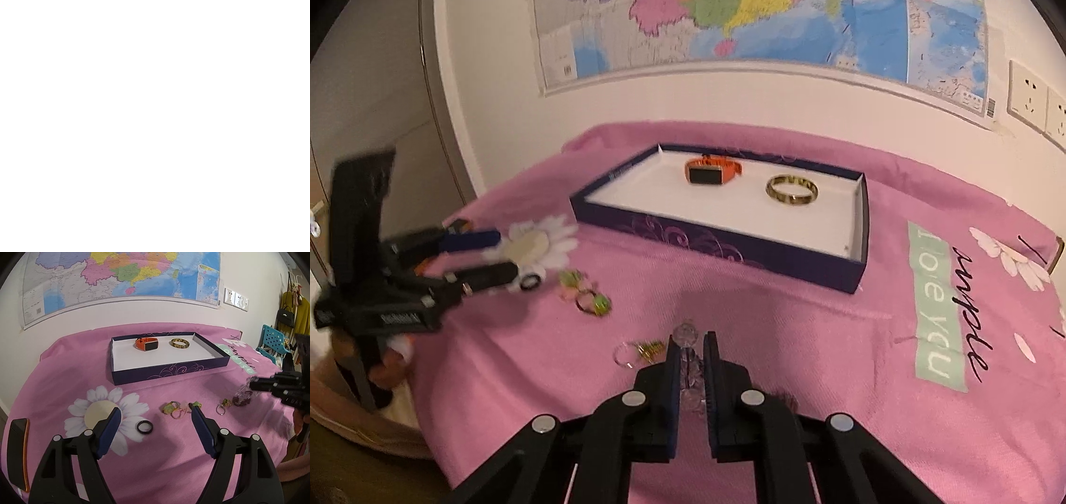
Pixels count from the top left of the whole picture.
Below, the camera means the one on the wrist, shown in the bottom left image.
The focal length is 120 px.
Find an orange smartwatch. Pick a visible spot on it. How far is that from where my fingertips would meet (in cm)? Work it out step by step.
Where the fingertips would meet: pixel (155, 408), depth: about 13.1 cm
Orange smartwatch: pixel (146, 344), depth: about 31.4 cm
Ahead = object depth - fingertip depth = 31.4 - 13.1 = 18.3 cm
Right of the fingertips: about -2.4 cm
Down from the fingertips: about -12.3 cm
Distance = sqrt(ahead^2 + right^2 + down^2) = sqrt(18.3^2 + (-2.4)^2 + (-12.3)^2) = 22.2 cm
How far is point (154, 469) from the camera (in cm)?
10.8
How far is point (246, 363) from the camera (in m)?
0.323
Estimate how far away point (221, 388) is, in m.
0.225
